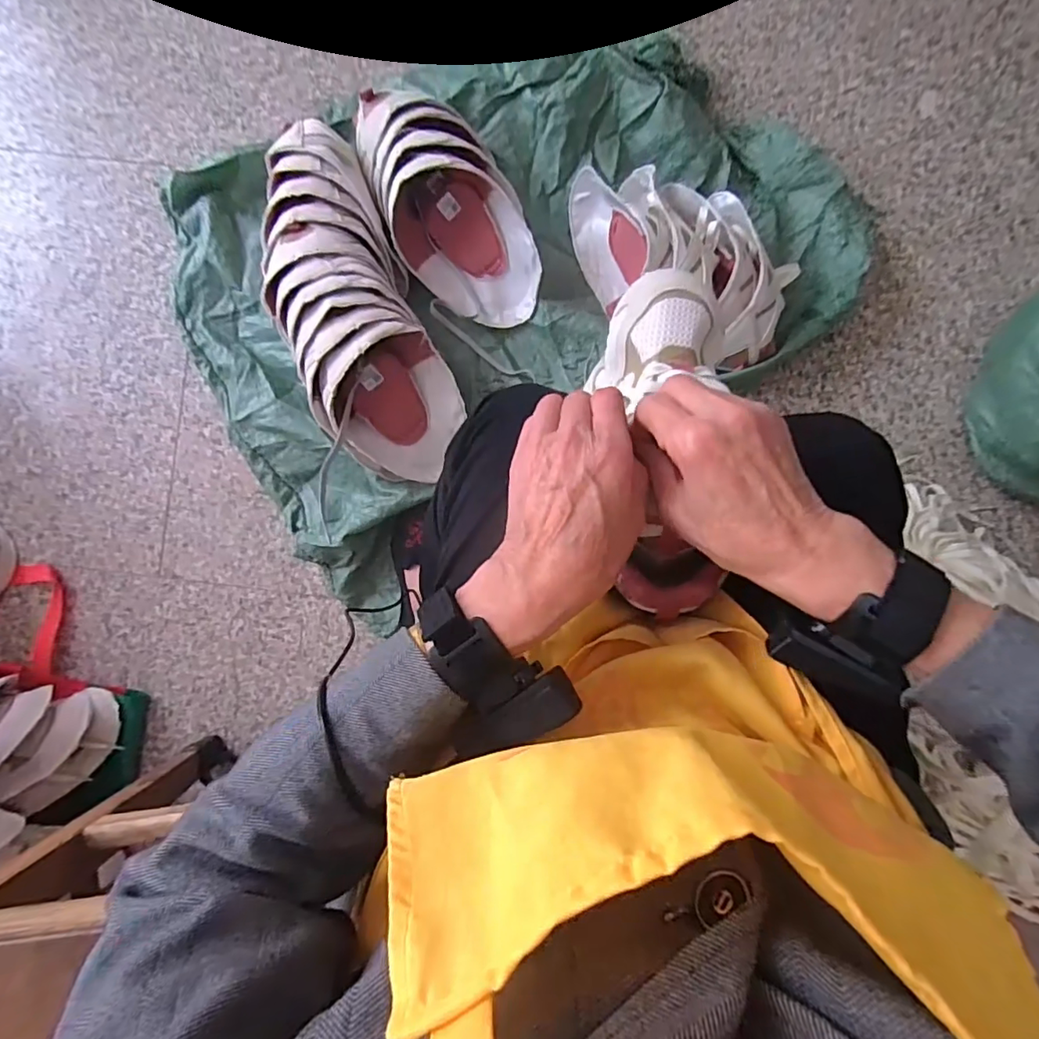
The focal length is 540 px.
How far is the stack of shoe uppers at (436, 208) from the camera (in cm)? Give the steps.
Edges: (403, 91), (498, 328)
Actual size ≈ 32.8 cm
Size in pixels = sqrt((498 - 403)^2 + (328 - 91)^2) = 255 px
Depth = focal length * actual size / size in pixels = 540 * 32.8 / 255 = 69.5 cm
